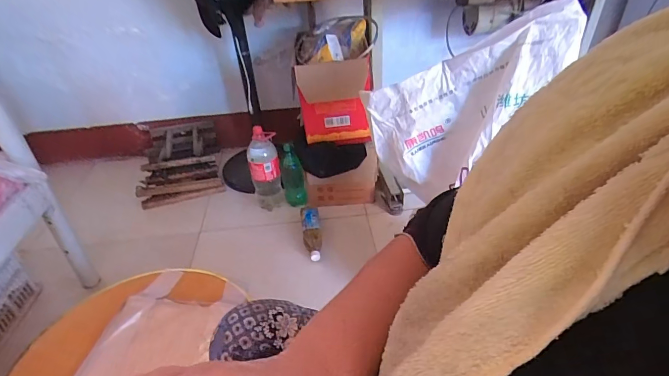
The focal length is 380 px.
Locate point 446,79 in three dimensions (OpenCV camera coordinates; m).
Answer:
(0.228, -0.222, 0.778)

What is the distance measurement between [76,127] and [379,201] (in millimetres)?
1462

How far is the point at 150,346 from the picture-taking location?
796 mm

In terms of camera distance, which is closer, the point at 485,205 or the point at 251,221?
the point at 485,205

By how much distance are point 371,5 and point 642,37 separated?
0.967 meters

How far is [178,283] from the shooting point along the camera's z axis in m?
0.913

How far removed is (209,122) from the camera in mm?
1827

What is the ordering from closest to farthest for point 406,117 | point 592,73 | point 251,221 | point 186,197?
point 592,73 < point 406,117 < point 251,221 < point 186,197

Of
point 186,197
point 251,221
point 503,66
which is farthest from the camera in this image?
point 186,197

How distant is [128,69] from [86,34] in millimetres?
183

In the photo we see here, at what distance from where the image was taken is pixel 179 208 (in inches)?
60.98

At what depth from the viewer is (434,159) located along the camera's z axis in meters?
0.858

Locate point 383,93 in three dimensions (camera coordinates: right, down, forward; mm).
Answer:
(104, -200, 804)

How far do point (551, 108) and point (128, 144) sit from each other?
188.2 cm

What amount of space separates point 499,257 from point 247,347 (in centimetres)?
32.6

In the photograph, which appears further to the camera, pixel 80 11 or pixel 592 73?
pixel 80 11

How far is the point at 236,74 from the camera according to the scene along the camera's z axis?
1569mm

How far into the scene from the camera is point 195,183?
5.018 feet

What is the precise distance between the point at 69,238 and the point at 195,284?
1.487 ft

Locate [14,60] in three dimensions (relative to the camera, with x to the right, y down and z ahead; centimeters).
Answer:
(-128.5, -51.2, 152.8)

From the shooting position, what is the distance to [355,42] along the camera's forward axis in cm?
127.5

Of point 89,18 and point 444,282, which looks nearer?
point 444,282

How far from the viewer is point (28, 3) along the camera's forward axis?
137.0 centimetres
